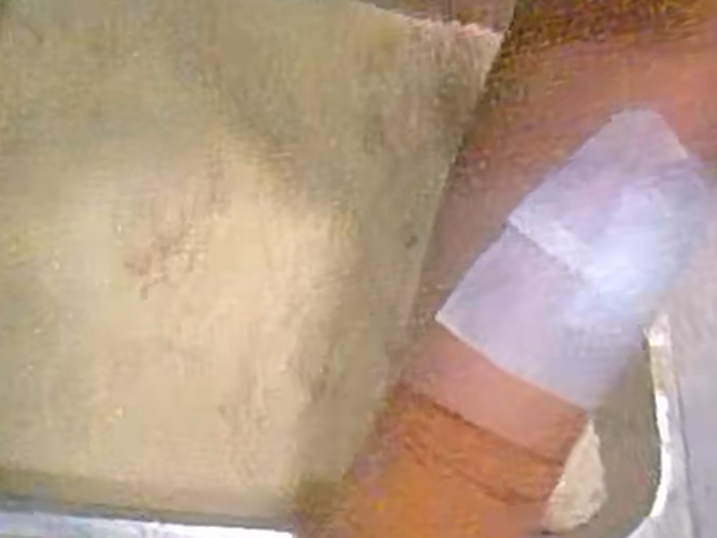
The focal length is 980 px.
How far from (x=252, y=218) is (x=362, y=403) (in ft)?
0.374

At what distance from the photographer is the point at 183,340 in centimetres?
52.4

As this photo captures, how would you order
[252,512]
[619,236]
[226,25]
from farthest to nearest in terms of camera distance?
[226,25]
[252,512]
[619,236]

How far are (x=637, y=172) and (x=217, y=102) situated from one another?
10.62 inches

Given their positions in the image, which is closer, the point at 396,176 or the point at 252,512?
the point at 252,512

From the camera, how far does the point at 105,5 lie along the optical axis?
1.755 feet

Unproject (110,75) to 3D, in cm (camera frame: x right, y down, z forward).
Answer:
(-14.2, -11.1, 54.0)

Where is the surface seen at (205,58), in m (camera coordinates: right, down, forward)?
(-0.088, -0.121, 0.553)

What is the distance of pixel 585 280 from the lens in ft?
1.204

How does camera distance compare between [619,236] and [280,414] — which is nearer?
[619,236]

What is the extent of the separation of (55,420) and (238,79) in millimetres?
218

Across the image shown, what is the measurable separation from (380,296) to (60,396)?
0.185 m

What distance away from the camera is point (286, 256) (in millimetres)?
553

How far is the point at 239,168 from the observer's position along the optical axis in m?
0.551

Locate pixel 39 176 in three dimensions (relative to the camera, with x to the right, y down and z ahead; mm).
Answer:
(-182, -51, 535)

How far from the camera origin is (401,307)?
0.572 m

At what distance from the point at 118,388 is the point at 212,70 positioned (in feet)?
0.618

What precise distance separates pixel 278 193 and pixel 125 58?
0.117 meters

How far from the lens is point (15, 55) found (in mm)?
532

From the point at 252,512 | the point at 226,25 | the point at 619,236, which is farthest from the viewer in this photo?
the point at 226,25

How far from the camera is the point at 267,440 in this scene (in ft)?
1.687

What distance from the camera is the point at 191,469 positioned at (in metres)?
0.500

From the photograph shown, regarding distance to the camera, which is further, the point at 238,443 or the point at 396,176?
the point at 396,176
